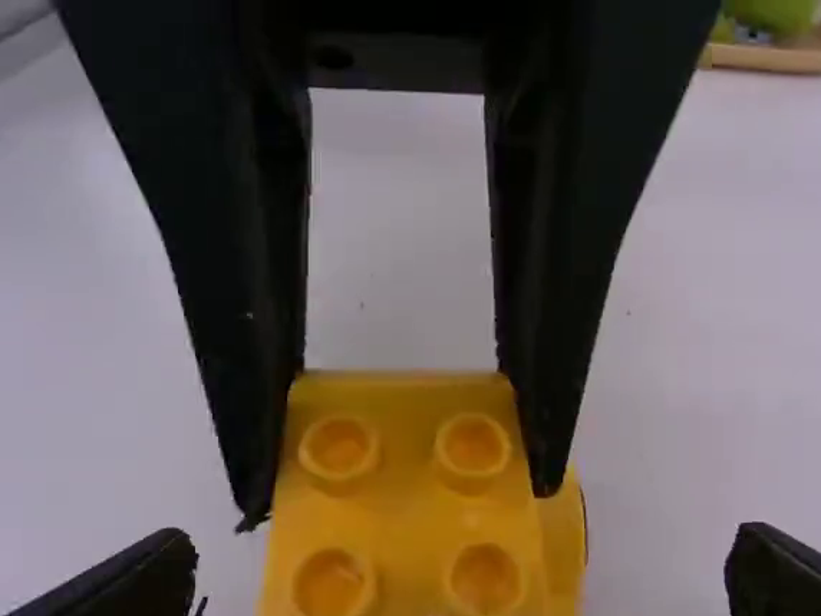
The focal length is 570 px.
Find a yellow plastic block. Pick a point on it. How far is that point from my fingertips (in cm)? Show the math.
Where the fingertips would meet: pixel (465, 557), depth ≈ 9.5 cm
Yellow plastic block: pixel (419, 570), depth ≈ 6.4 cm
Forward = object depth − fingertip depth = 6.4 − 9.5 = -3.1 cm
Right of the fingertips ≈ -0.5 cm
Down from the fingertips ≈ -1.0 cm
Total distance = √(forward² + right² + down²) = √((-3.1)² + (-0.5)² + (-1.0)²) = 3.3 cm
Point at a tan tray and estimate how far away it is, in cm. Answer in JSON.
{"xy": [814, 53], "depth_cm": 35.6}
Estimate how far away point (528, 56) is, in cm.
7.9
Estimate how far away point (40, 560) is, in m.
0.137
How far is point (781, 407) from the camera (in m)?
0.179
